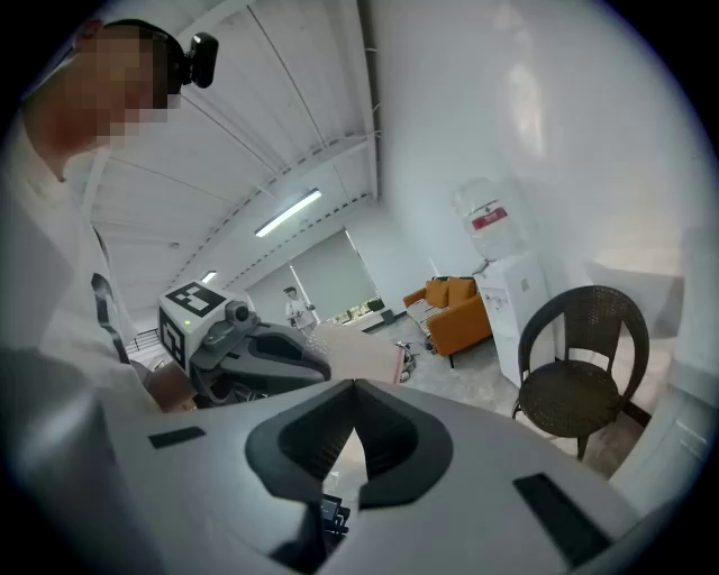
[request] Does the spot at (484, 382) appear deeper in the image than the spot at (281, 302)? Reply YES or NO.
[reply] NO
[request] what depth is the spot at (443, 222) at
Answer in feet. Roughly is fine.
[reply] 6 feet
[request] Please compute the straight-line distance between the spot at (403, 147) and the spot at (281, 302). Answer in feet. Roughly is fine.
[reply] 14 feet
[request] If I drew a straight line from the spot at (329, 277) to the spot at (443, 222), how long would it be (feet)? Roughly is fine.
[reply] 10 feet
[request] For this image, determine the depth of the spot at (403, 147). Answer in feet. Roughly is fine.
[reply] 5 feet
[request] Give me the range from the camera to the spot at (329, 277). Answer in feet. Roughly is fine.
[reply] 14 feet
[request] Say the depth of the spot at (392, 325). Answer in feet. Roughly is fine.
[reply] 12 feet
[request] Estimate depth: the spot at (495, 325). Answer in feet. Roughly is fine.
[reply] 3 feet
